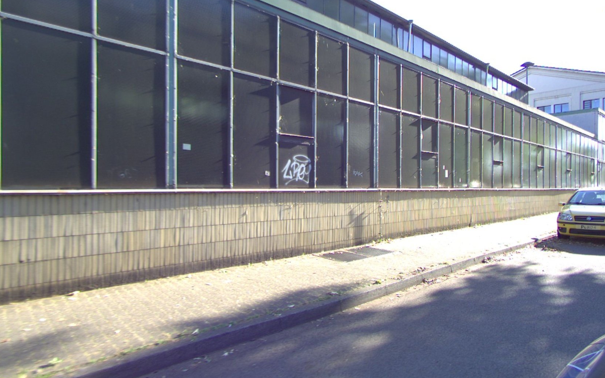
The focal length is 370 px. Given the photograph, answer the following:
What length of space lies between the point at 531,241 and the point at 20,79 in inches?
429

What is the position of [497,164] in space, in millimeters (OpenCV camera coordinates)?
(7007, -848, 13517)

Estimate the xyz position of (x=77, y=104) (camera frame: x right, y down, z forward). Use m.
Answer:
(-2.83, -1.02, 4.46)

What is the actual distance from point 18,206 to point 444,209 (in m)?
9.89

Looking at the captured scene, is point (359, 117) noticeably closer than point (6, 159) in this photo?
No

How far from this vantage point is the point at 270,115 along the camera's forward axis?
6.51 metres

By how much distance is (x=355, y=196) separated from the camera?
26.4ft

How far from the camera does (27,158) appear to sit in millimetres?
4126

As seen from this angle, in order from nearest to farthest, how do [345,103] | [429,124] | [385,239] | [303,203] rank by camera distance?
[303,203] → [345,103] → [385,239] → [429,124]

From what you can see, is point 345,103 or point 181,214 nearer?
point 181,214

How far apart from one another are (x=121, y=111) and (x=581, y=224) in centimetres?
1127

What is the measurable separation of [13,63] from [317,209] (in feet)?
16.9

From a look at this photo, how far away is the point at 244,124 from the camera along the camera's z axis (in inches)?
243

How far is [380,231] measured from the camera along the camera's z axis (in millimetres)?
8647

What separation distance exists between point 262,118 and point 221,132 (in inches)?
34.9

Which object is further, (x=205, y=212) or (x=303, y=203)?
(x=303, y=203)

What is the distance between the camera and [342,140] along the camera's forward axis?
7847 millimetres

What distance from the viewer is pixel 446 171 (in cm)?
1094

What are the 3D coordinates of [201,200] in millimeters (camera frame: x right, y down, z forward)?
(-1555, 164, 5545)

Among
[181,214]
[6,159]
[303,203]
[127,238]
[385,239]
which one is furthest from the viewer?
[385,239]

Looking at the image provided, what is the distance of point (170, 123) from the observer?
5288 millimetres

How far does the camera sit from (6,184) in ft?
13.1

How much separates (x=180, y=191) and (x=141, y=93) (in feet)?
4.69
